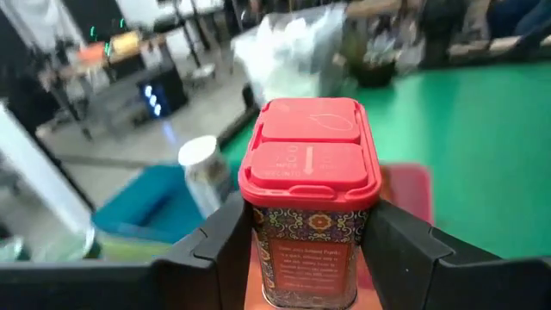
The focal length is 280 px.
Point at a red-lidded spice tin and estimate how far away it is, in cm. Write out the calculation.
Location: (311, 181)
Endpoints: (248, 203), (373, 203)
Span in the image = 373 - 248 = 125 px
True span ~ 3.8 cm
Depth = focal length * true span / span in the image = 280 * 3.8 / 125 = 8.5 cm
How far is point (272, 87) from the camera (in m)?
0.574
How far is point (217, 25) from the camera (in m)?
4.919
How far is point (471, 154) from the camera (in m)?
0.371
